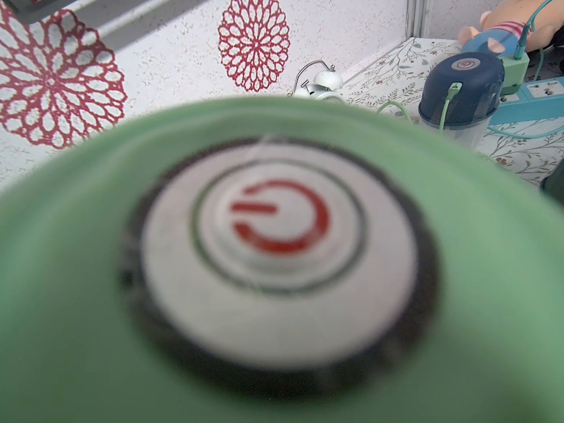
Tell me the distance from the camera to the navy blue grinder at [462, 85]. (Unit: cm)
approx. 30.1 cm

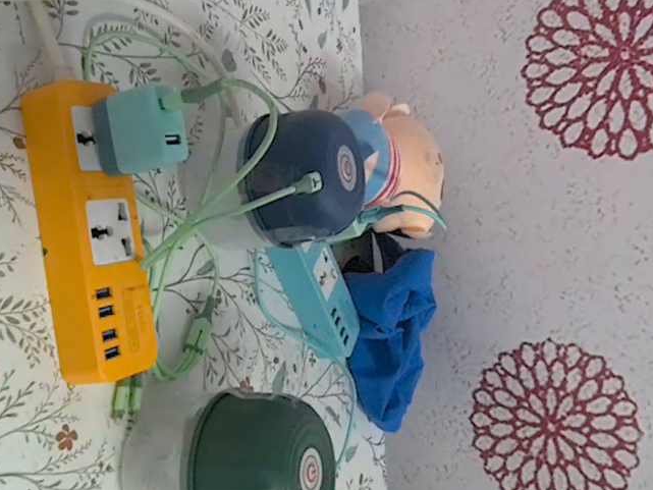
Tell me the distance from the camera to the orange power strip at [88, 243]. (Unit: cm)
approx. 35.8 cm

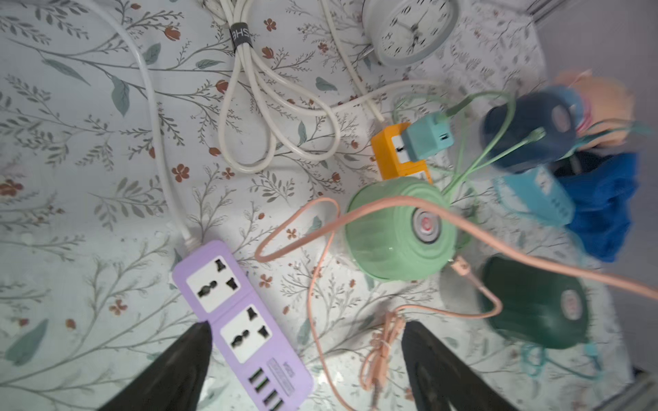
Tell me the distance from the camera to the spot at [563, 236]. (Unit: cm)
approx. 39.7 cm

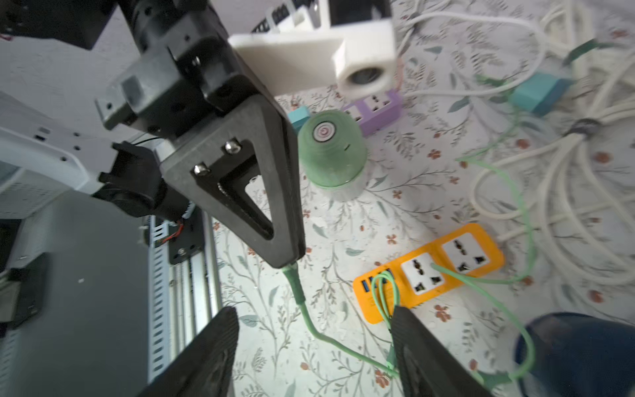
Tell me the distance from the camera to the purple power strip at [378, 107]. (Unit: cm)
approx. 35.8 cm

